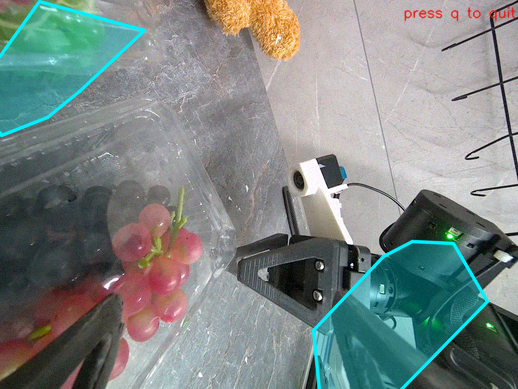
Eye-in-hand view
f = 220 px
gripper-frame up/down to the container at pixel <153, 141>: up 3 cm
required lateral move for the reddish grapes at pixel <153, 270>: left
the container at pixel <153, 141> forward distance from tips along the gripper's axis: 14 cm
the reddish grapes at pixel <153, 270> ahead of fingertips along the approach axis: 4 cm
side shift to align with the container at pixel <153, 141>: left 7 cm
